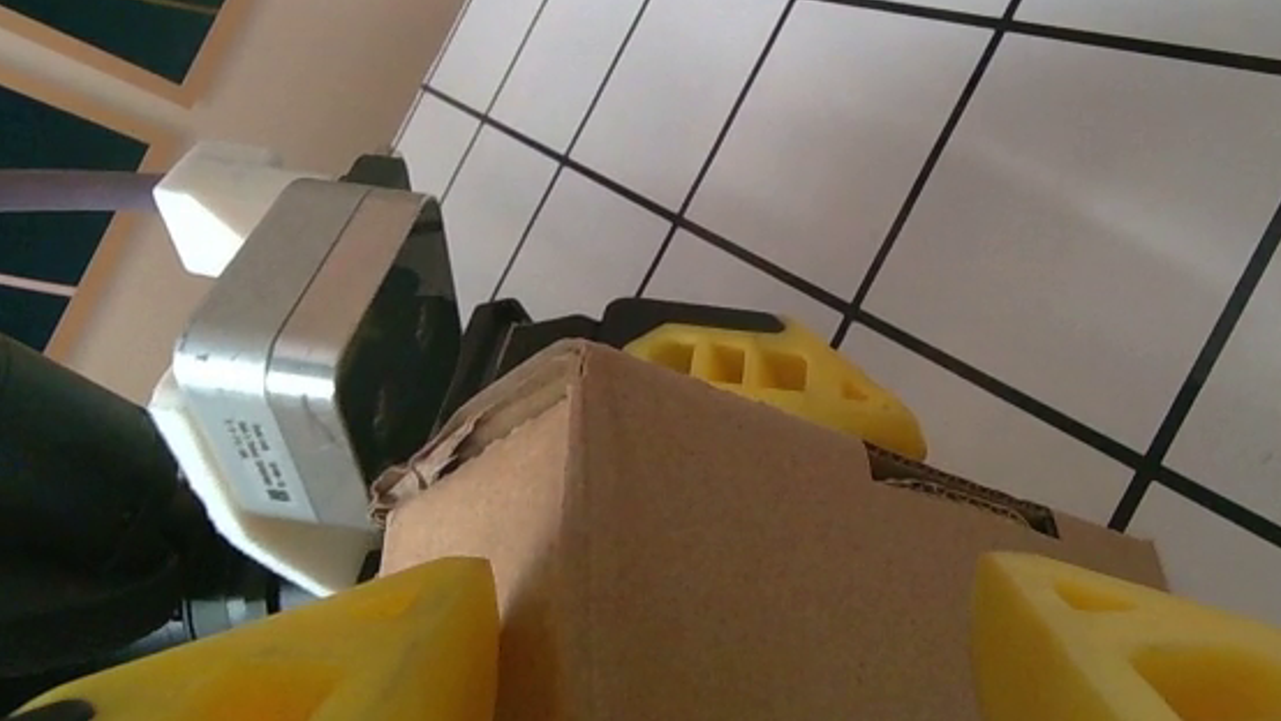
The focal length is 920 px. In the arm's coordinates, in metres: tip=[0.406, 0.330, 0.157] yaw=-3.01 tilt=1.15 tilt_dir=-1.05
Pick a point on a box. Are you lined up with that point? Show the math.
Box: pixel (734, 583)
Going straight down, the gripper lands at: (780, 614)
Offset right in the picture ≈ -0.006 m
Offset up in the picture ≈ 0.004 m
Picture right, in the arm's axes = (cos(yaw), sin(yaw)) = (cos(-3.01), sin(-3.01)) = (-0.991, -0.131)
Picture up, in the arm's axes = (-sin(yaw), cos(yaw)) = (0.131, -0.991)
Move = offset right * picture right + offset up * picture up = -0.006 * (-0.991, -0.131) + 0.004 * (0.131, -0.991) = (0.006, -0.003) m
Goal = tip + move = (0.406, 0.330) + (0.006, -0.003) = (0.412, 0.327) m
Length of the move = sqrt(0.006^2 + (-0.003)^2) = 0.007 m
Lined up (within 0.02 m)? 0.007 < 0.02, so yes
